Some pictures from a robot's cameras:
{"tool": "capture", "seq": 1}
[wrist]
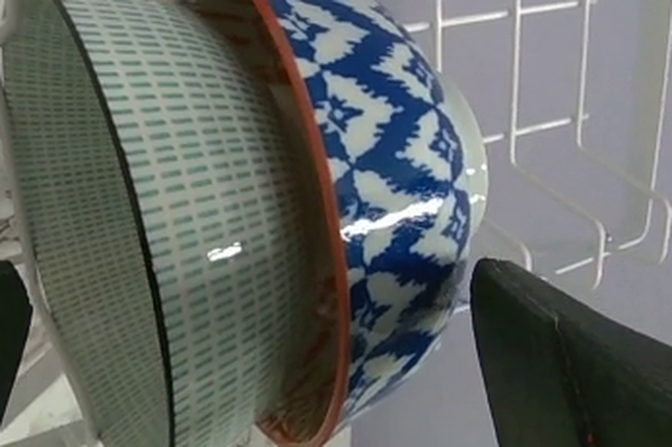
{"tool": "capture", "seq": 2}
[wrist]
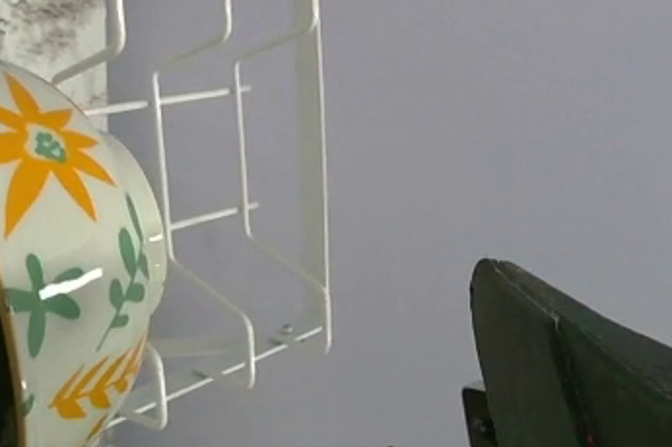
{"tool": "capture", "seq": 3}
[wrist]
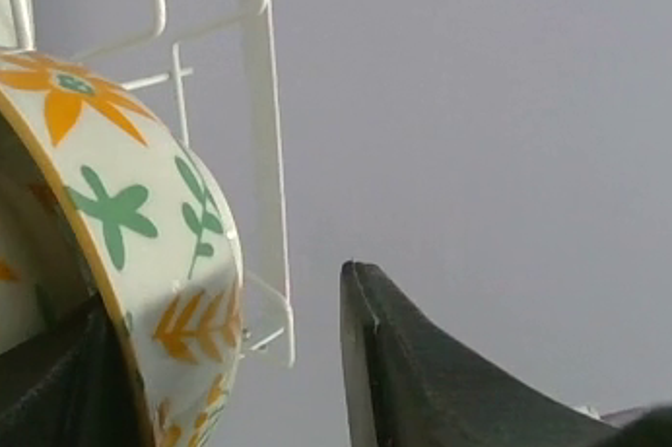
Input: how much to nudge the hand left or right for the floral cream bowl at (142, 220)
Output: Left: 1.6 centimetres.
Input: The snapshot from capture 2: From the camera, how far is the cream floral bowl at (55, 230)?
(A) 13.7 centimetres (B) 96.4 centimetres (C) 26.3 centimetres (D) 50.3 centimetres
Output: (A) 13.7 centimetres
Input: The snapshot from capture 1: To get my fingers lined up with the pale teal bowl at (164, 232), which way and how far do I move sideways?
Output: Left: 1.2 centimetres.
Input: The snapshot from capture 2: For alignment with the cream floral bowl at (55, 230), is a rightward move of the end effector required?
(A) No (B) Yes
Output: (A) No
